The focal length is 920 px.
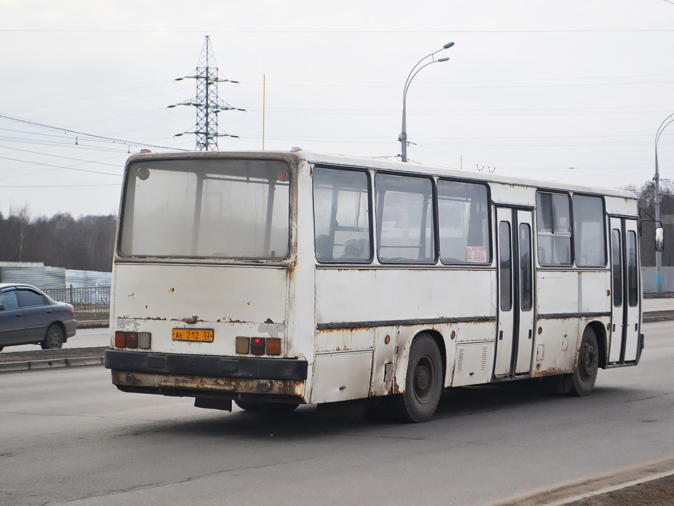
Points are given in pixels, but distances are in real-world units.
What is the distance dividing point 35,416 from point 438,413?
4.89 m

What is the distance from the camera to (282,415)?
11.1m

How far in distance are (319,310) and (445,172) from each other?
120 inches

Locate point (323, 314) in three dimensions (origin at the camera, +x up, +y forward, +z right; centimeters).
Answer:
(-62, 927, -13)

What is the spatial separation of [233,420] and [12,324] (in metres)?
11.9

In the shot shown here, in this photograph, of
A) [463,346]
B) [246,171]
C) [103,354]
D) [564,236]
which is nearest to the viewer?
[246,171]

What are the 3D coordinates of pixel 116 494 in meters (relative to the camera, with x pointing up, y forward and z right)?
(-1.75, 6.67, -1.60)

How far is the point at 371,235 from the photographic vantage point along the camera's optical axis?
1009 cm

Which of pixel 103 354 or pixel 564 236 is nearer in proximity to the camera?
pixel 564 236

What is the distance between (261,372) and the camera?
8878 mm

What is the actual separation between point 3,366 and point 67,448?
873cm

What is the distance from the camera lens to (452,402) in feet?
42.0

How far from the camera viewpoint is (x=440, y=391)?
36.0 feet

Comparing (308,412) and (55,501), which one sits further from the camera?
(308,412)

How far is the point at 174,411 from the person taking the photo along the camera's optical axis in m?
11.4

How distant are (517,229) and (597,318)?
2624mm

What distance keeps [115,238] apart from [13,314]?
1190 centimetres

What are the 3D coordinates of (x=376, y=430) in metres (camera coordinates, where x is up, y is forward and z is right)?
(-1.96, 10.12, 0.43)

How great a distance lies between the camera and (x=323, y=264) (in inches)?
369

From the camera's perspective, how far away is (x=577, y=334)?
13.7m

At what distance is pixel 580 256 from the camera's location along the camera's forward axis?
45.5 ft

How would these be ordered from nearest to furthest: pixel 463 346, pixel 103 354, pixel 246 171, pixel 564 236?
pixel 246 171 < pixel 463 346 < pixel 564 236 < pixel 103 354

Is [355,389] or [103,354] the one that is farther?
[103,354]
